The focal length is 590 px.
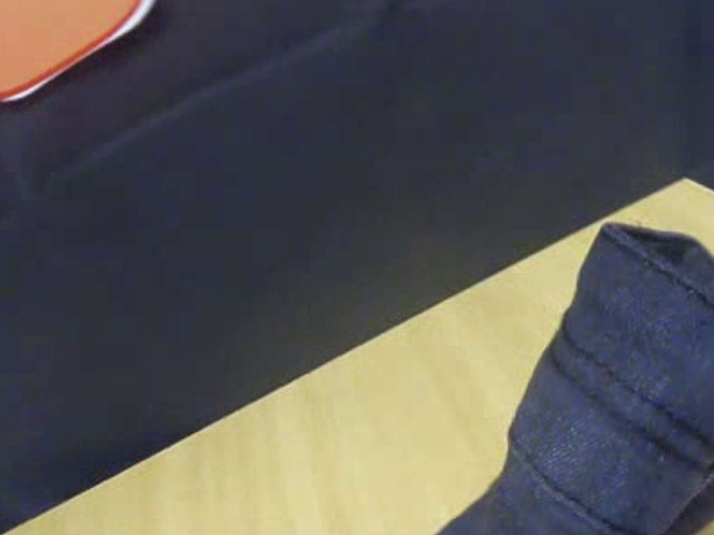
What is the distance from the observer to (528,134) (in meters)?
0.498

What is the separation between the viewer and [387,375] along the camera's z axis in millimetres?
373

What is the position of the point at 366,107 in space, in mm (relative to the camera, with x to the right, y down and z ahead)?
(2, -149, 463)

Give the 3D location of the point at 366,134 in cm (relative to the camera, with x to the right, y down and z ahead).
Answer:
(0.4, -12.5, 47.6)

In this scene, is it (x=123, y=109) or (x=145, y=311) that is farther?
(x=145, y=311)

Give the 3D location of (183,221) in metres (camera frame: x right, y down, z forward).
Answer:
(-0.151, -0.046, 0.484)

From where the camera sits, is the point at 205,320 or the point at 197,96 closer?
the point at 197,96

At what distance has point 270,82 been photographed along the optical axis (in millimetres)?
439

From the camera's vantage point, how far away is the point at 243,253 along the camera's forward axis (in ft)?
1.668

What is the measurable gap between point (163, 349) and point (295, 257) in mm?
165

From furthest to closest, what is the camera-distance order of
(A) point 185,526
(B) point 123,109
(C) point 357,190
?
(C) point 357,190, (B) point 123,109, (A) point 185,526

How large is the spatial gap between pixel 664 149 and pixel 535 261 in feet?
0.823

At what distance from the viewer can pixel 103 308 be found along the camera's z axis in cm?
50.6

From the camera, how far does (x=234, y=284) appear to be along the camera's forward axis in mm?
521

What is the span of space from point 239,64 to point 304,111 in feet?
0.231

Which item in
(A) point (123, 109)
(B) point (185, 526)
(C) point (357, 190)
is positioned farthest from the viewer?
(C) point (357, 190)

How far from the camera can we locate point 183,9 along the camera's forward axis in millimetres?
395

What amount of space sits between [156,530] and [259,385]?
14.5 centimetres

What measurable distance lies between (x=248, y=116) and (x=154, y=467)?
1.026ft

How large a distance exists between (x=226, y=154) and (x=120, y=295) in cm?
17.4

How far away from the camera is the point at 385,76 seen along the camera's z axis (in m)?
0.452

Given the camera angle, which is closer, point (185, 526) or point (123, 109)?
point (185, 526)

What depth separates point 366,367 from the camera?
391mm
